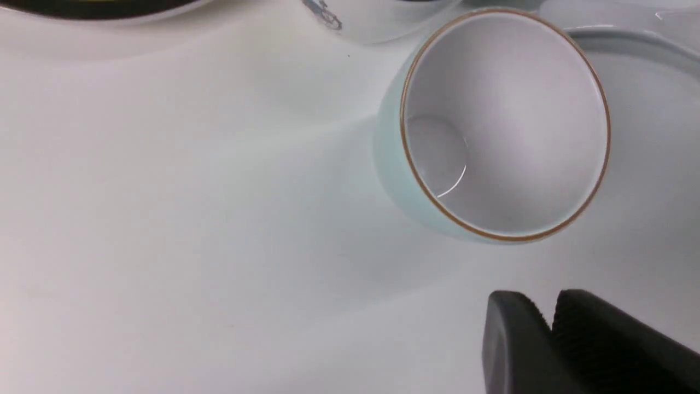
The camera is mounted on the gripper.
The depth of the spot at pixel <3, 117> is 19.1 centimeters.
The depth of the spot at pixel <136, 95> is 20.3 centimeters.
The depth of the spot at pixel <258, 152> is 21.3 centimeters.
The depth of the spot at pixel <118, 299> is 19.6 centimeters.
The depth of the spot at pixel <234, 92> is 21.3 centimeters.
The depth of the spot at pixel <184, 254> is 20.3 centimeters.
